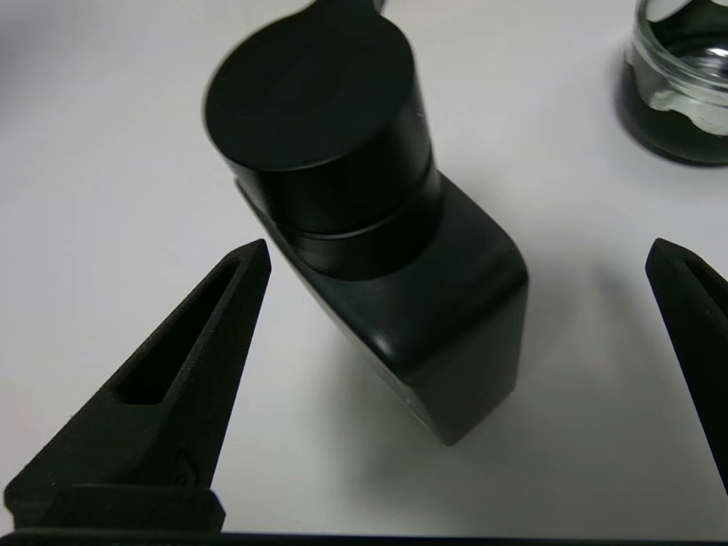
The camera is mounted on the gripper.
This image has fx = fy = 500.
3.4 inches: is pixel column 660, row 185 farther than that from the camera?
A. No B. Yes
B
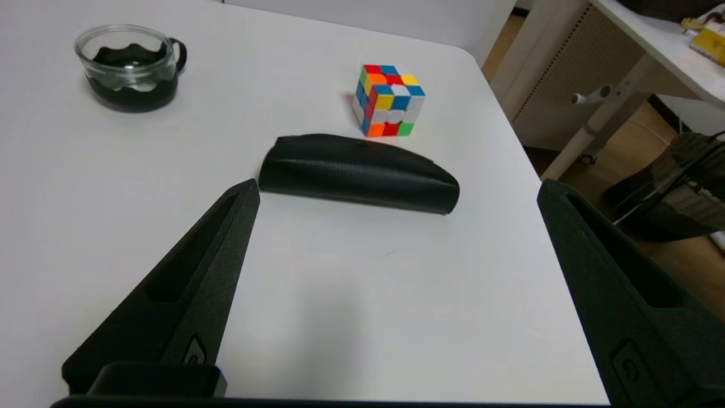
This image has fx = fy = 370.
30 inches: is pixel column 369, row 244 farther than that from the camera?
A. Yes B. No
B
